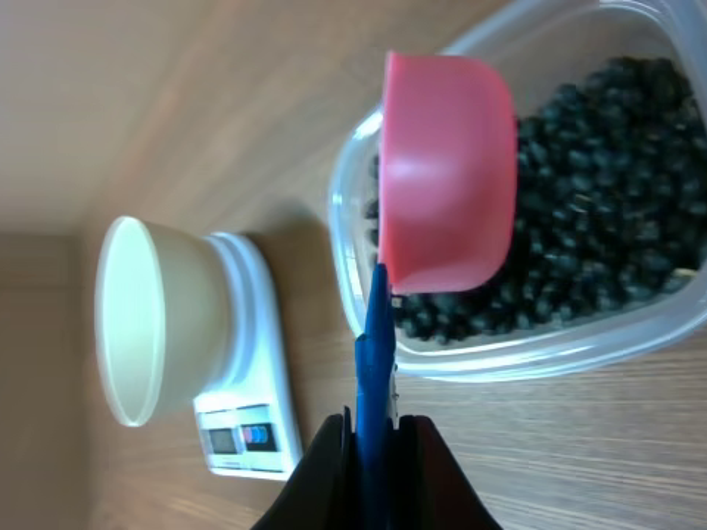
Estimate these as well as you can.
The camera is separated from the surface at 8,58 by 55.6 centimetres.
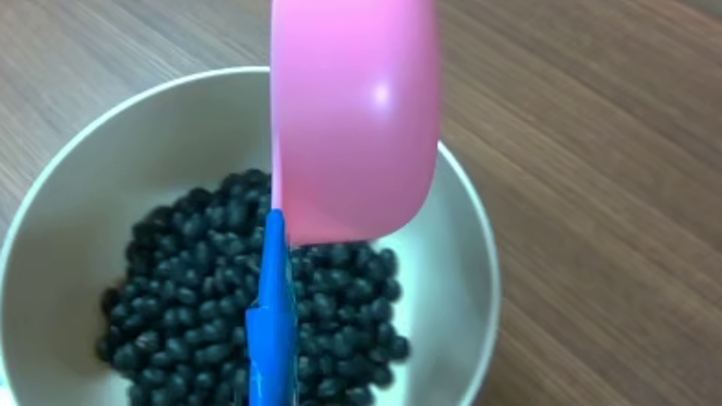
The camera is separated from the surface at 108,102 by 35.4 centimetres.
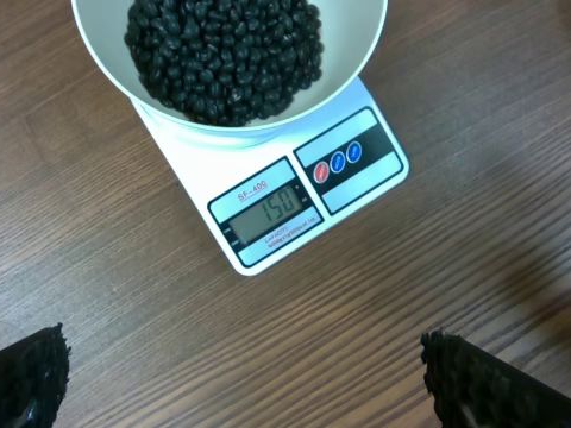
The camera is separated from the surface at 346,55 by 23.4 centimetres.
